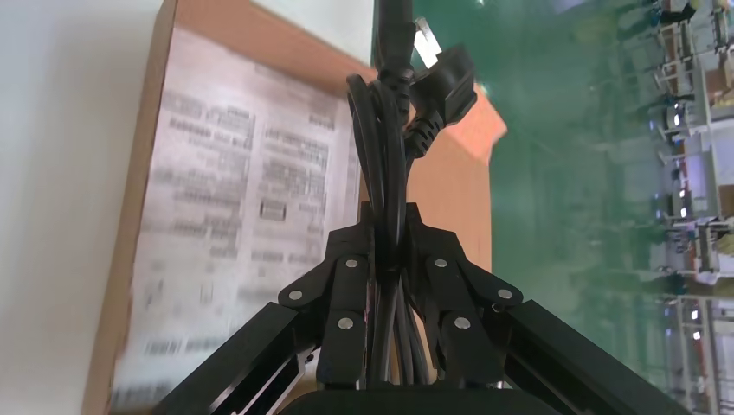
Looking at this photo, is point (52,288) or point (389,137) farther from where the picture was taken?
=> Point (52,288)
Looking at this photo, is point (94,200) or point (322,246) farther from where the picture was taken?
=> Point (322,246)
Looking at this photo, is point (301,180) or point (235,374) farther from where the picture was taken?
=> Point (301,180)
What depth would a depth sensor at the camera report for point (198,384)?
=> Approximately 74 mm
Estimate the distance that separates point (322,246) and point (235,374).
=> Approximately 196 mm
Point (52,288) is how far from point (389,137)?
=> Approximately 166 mm
